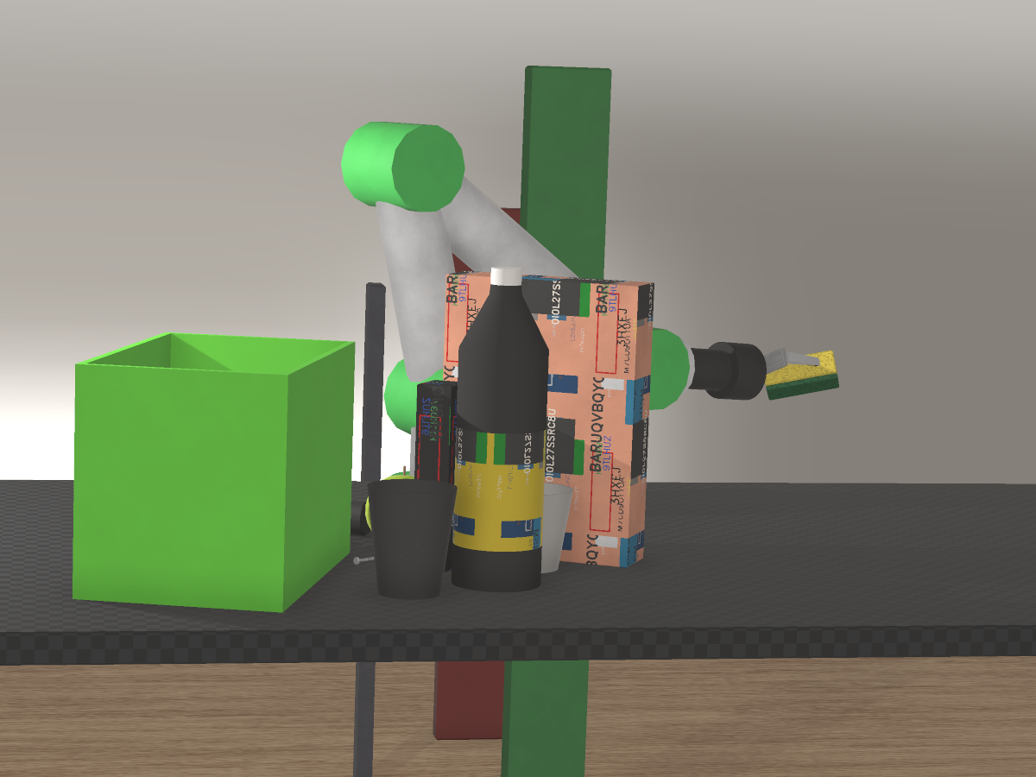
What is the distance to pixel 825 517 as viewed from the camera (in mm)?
2916

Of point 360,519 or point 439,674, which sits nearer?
point 360,519

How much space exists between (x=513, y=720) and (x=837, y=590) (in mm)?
2052

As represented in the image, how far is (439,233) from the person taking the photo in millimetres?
2800

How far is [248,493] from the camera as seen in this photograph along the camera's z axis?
7.560 feet

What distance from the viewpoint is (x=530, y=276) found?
2614 millimetres

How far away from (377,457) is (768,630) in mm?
2576

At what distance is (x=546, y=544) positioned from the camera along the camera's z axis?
2.528m

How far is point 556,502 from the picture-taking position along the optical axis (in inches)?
99.24

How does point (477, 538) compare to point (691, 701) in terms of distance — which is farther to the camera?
point (691, 701)

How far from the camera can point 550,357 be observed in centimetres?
258.0

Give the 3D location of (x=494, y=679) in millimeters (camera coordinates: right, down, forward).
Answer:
(-50, 615, 5316)

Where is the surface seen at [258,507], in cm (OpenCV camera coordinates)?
(-23.7, 10.9, 230.5)

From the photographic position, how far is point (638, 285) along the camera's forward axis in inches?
100.52

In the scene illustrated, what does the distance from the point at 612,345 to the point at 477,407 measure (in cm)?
20.1

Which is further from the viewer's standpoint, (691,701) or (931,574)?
(691,701)

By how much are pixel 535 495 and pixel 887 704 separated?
346.4cm
